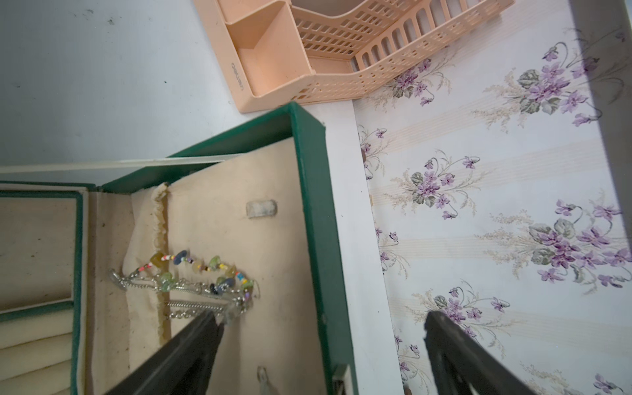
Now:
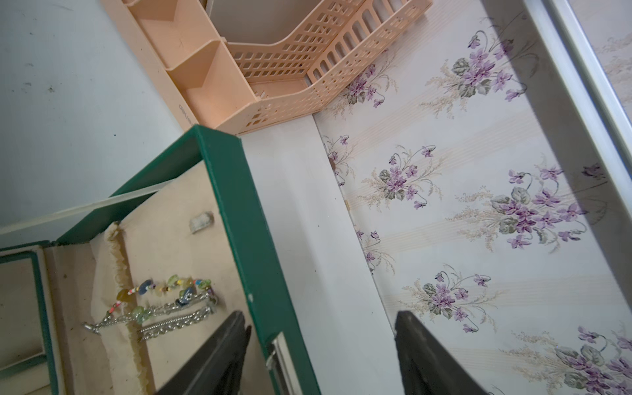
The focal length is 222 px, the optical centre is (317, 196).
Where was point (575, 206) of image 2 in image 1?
[625, 252]
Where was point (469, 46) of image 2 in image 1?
[544, 58]
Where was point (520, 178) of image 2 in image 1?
[569, 210]
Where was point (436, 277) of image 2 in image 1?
[451, 292]
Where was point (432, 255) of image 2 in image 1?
[451, 269]
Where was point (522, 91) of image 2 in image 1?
[595, 118]
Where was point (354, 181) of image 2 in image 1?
[382, 178]
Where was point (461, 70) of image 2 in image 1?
[528, 82]
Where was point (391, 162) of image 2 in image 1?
[427, 166]
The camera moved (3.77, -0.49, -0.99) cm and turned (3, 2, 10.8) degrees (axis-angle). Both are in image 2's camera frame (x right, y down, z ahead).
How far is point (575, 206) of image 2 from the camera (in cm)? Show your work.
In image 1: (625, 252)
Lens distortion: small
With the camera's turn undone = (625, 252) rotated by (-3, -2, -10.8) degrees = (611, 205)
Shift in x = 611 − 575 = 36 px
Pixels from centre = 611 − 317 = 294 px
Depth = (focal length × move right − pixels from centre × move ahead) ÷ shift = (222 × 3.77 − 294 × (-0.99)) ÷ 36 = (836.94 − (-291.06)) ÷ 36 = 1128 ÷ 36 = 31.3 cm
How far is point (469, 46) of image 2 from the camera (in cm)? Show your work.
In image 1: (544, 58)
Lens distortion: small, but non-square pixels can throw off triangulation
Depth by eye ≈ 35.3 cm
